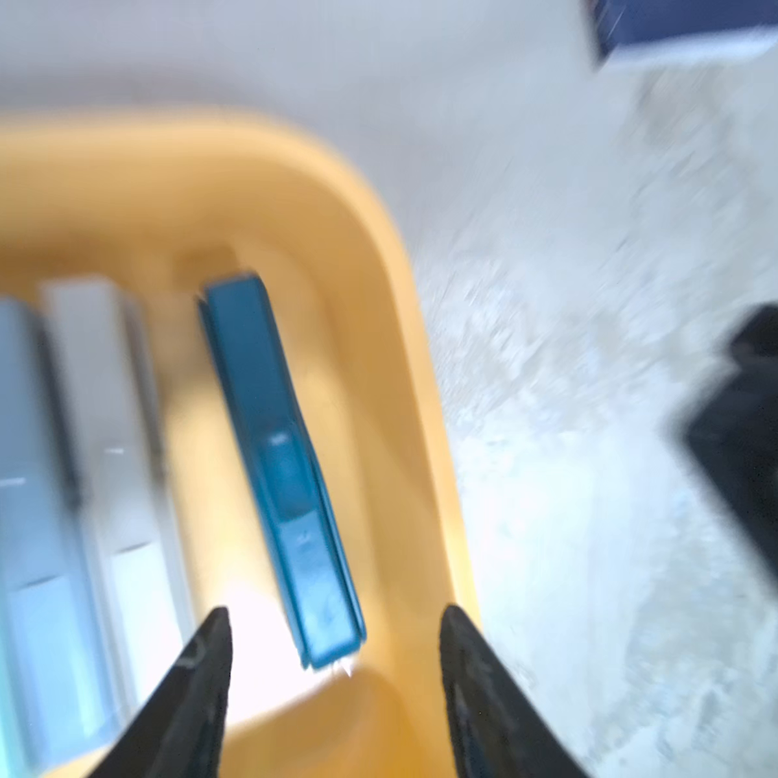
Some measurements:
Which horizontal side of the teal pruning pliers at 276,465 does the robot's hand occupy in the photo?
(A) right
(B) left
Answer:
A
moving the gripper 20 centimeters forward: do the fingertips end up short of the storage box at 377,270?
(A) No
(B) Yes
Answer:
A
To put the teal pruning pliers at 276,465 at the storage box at 377,270, which way in the frame must it move? Pick up or down.
(A) up
(B) down
Answer:
A
